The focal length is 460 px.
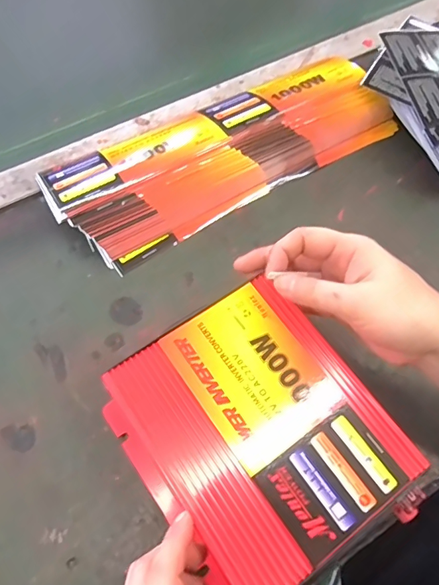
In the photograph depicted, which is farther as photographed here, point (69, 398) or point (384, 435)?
point (69, 398)

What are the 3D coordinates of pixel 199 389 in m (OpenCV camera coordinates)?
(-0.013, 0.064, 0.304)

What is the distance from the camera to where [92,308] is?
0.393 m

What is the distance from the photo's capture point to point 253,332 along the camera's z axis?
322mm

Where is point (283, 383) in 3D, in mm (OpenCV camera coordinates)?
(43, 61, 308)

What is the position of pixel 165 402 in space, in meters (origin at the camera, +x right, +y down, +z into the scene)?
(-0.036, 0.072, 0.300)

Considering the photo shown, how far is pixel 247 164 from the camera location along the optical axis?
17.05 inches

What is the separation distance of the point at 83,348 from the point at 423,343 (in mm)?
259

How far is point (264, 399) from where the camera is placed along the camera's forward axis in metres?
0.303

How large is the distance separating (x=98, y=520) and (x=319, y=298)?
0.730 ft

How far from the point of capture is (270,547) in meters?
0.267

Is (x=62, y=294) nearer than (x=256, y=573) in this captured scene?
No

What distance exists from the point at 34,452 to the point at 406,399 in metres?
0.295

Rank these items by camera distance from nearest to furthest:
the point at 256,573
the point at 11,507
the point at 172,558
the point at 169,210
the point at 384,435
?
the point at 172,558 < the point at 256,573 < the point at 384,435 < the point at 11,507 < the point at 169,210

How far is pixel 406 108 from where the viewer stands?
1.499ft

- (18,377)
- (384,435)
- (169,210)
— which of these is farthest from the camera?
(169,210)

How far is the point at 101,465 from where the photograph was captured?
34.3 cm

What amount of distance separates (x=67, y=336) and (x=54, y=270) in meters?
0.063

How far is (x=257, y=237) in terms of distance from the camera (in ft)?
1.416

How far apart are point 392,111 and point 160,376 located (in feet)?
1.220

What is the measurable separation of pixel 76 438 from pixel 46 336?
3.51 inches

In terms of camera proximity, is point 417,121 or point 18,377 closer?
point 18,377

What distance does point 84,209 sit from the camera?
39.9cm
